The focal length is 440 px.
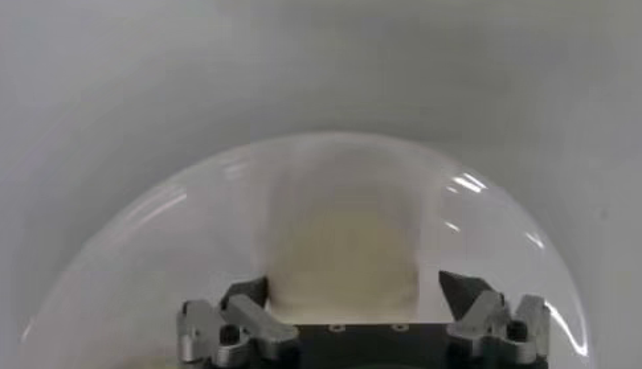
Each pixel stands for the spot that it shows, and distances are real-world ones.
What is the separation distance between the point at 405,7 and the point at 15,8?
0.198 meters

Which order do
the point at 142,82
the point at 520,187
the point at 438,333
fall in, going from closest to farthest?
1. the point at 438,333
2. the point at 142,82
3. the point at 520,187

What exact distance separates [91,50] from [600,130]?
0.295 m

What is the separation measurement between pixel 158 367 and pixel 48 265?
0.246 ft

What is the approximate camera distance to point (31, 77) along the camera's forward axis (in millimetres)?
216

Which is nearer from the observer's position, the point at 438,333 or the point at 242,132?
the point at 438,333

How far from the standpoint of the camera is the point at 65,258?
0.223m

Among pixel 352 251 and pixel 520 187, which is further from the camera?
pixel 520 187

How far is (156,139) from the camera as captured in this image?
0.744ft

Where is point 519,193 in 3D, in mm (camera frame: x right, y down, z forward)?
(121, 6, 260)

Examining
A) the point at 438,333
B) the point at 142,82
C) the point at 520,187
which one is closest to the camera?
the point at 438,333

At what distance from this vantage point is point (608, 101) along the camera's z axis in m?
0.265

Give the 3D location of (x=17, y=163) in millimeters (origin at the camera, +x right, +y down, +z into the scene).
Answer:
(-148, -10, 217)

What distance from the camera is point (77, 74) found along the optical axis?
0.220m

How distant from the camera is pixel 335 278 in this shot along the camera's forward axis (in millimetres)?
239

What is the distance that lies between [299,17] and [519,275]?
0.636 feet

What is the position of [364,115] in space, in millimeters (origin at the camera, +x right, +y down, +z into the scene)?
(25, -38, 243)

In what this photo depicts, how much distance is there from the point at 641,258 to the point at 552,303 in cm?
7.5

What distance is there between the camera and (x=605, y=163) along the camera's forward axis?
0.876ft

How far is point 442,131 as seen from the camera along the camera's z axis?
0.250 m

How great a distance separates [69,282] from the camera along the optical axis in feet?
0.667

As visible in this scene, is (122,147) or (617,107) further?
(617,107)

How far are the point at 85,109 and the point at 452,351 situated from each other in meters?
0.202
